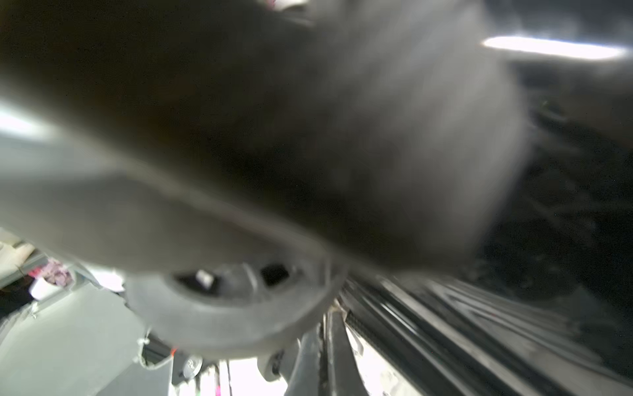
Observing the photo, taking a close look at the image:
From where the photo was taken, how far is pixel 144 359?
1.168 ft

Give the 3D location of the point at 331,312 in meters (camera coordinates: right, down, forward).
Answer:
(0.005, 0.041, 0.085)

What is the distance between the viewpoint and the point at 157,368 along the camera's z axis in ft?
1.134

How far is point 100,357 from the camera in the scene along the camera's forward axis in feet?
1.297

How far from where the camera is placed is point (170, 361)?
1.128ft

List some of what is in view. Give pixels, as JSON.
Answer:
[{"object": "black zipper track", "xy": [366, 321]}, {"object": "wheel", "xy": [233, 308]}]

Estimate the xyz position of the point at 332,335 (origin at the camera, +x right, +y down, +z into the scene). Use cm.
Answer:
(0.5, 4.4, 7.6)

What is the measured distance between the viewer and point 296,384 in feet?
0.198

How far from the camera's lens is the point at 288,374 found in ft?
0.596

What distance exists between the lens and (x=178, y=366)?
0.326 metres

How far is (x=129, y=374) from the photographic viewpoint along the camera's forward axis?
13.96 inches
